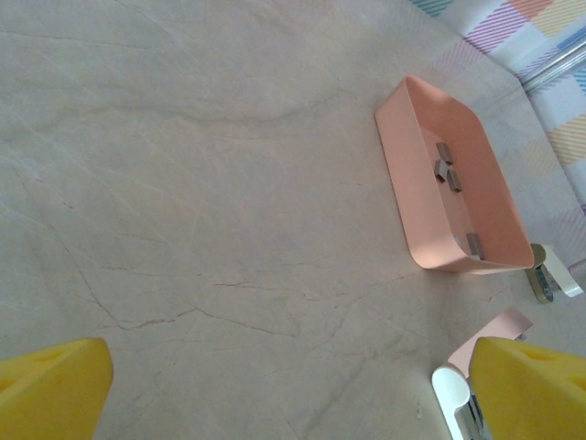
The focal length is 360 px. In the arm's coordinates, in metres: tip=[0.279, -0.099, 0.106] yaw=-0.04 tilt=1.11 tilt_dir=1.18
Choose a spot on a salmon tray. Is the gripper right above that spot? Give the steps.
Salmon tray: at (407, 197)
Where the gripper would land: (173, 390)
Gap right in the image: about 0.168 m
Gap up in the image: about 0.154 m
Image right, in the arm's axes = (cos(yaw), sin(yaw)) = (cos(-0.04), sin(-0.04)) = (0.999, -0.040)
Image up, in the arm's axes = (-sin(yaw), cos(yaw)) = (0.040, 0.999)
Move = gap right * image right + gap up * image up = 0.168 * (0.999, -0.040) + 0.154 * (0.040, 0.999) = (0.174, 0.147) m
New position = tip + move = (0.279, -0.099) + (0.174, 0.147) = (0.453, 0.048) m
Length of the move = sqrt(0.174^2 + 0.147^2) = 0.228 m
Lined up (within 0.02 m)? 0.228 >= 0.02, so no
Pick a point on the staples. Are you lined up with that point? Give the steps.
Staples: at (447, 170)
Where the gripper would land: (173, 390)
Gap right in the image: about 0.251 m
Gap up in the image: about 0.223 m
Image right, in the arm's axes = (cos(yaw), sin(yaw)) = (cos(-0.04), sin(-0.04)) = (0.999, -0.040)
Image up, in the arm's axes = (-sin(yaw), cos(yaw)) = (0.040, 0.999)
Move = gap right * image right + gap up * image up = 0.251 * (0.999, -0.040) + 0.223 * (0.040, 0.999) = (0.260, 0.213) m
New position = tip + move = (0.279, -0.099) + (0.260, 0.213) = (0.539, 0.114) m
Length of the move = sqrt(0.260^2 + 0.213^2) = 0.336 m
Lined up (within 0.02 m)? 0.336 >= 0.02, so no
